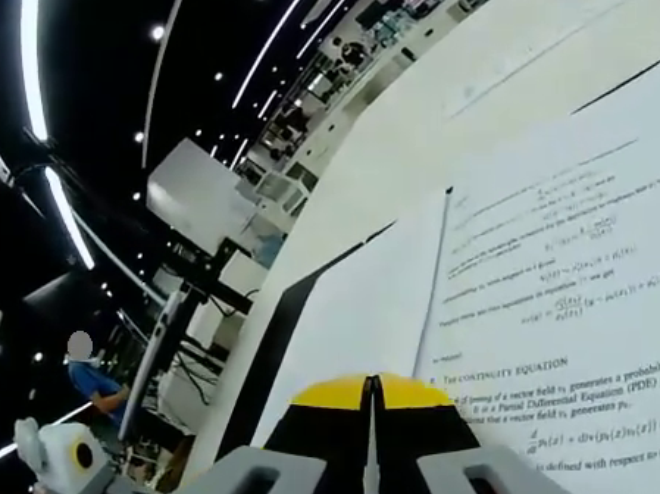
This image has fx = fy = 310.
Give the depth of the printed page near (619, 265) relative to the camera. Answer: Roughly 7.3cm.
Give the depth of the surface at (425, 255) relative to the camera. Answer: Roughly 19.2cm.
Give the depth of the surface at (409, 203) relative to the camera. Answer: Roughly 27.3cm.
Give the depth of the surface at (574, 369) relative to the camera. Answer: Roughly 7.1cm.
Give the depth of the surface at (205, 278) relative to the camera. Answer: Roughly 56.5cm.
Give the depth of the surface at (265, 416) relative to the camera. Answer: Roughly 26.2cm.
